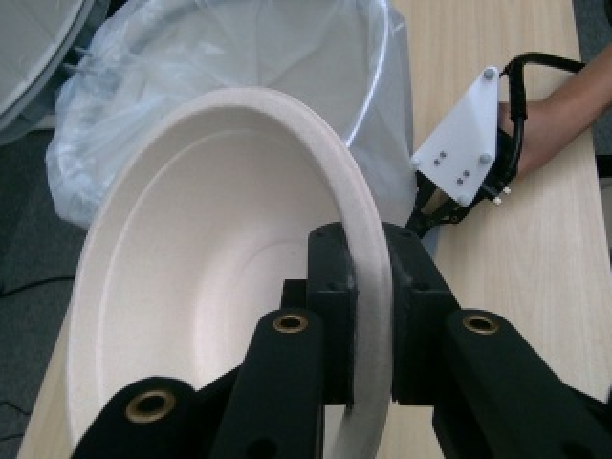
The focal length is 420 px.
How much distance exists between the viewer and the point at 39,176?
170.7 centimetres

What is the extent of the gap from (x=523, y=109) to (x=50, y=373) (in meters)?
0.567

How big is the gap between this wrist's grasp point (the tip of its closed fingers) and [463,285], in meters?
0.309

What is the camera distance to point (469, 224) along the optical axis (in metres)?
0.407

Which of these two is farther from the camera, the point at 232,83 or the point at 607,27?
the point at 607,27

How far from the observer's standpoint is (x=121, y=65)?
11.56 inches

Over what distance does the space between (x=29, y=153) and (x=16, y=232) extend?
370 millimetres

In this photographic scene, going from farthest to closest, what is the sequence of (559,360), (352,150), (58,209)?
(559,360) > (58,209) > (352,150)

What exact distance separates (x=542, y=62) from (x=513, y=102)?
13.1cm

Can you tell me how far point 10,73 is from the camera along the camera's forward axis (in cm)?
25.1

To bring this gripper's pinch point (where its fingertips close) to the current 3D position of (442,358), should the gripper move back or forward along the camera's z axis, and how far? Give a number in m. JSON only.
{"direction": "back", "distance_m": 0.038}

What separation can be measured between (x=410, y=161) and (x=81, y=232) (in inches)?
59.37

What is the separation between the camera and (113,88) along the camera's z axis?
292 millimetres

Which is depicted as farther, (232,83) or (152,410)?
(232,83)

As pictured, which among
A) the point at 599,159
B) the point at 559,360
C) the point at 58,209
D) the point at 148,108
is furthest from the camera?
the point at 599,159

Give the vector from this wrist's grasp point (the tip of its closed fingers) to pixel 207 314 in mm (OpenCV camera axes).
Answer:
(-61, 33, 86)

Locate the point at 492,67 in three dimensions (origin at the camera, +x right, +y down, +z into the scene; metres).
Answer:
(0.117, -0.102, 0.255)

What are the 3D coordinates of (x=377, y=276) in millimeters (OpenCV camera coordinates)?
(15, 10, 85)

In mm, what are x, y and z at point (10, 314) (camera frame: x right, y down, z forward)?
(-1026, 296, 1477)

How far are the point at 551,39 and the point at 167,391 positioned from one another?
1.800 ft

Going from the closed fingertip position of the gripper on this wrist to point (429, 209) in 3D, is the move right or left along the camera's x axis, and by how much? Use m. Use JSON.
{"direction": "right", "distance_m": 0.107}

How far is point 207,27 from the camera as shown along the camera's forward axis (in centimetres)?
32.2

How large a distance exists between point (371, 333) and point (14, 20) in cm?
28.1

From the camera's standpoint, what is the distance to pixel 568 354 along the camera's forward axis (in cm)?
33.8

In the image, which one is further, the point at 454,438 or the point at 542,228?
the point at 542,228

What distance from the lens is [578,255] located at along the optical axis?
1.191 ft

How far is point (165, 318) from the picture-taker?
7.68 inches
